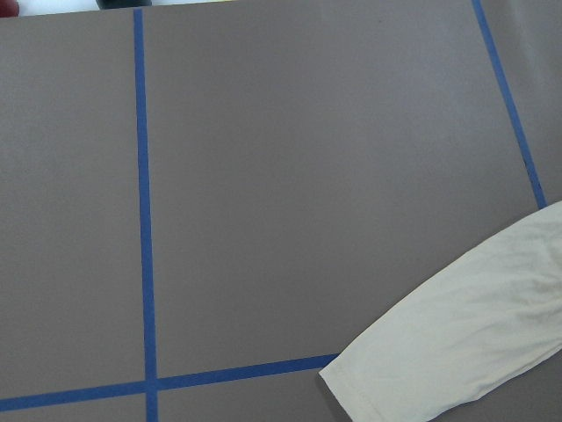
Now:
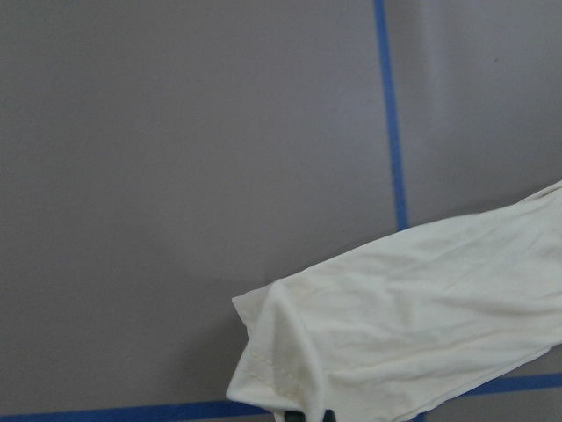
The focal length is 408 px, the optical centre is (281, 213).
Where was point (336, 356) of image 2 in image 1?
[517, 299]
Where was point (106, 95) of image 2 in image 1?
[320, 137]
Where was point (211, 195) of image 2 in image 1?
[405, 197]
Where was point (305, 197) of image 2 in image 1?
[471, 188]
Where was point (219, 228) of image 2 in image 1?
[416, 219]
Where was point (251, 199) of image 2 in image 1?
[433, 195]
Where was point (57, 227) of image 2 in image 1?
[314, 232]
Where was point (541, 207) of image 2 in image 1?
out of view
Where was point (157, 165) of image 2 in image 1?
[365, 181]
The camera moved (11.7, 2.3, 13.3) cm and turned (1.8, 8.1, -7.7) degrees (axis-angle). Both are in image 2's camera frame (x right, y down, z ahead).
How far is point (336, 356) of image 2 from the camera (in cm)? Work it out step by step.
Same point in image 1: (517, 299)
Lens distortion: small
Without the rotation = (517, 299) rotated by (-1.8, -8.1, 7.7) degrees = (434, 332)
Shift in x = 434 - 336 = 98 px
Pixels from centre = 434 - 281 = 153 px
Depth = (focal length * move right - pixels from centre * move ahead) / shift = (408 * 11.7 - 153 * 13.3) / 98 = (4773.6 - 2034.9) / 98 = 2738.7 / 98 = 27.9 cm
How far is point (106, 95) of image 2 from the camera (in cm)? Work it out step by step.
Same point in image 1: (320, 137)
Lens distortion: small
Without the rotation = (320, 137) rotated by (-1.8, -8.1, 7.7) degrees = (271, 153)
Shift in x = 271 - 106 = 165 px
Pixels from centre = 271 - 281 = -10 px
Depth = (focal length * move right - pixels from centre * move ahead) / shift = (408 * 11.7 - (-10) * 13.3) / 165 = (4773.6 - (-133)) / 165 = 4906.6 / 165 = 29.7 cm
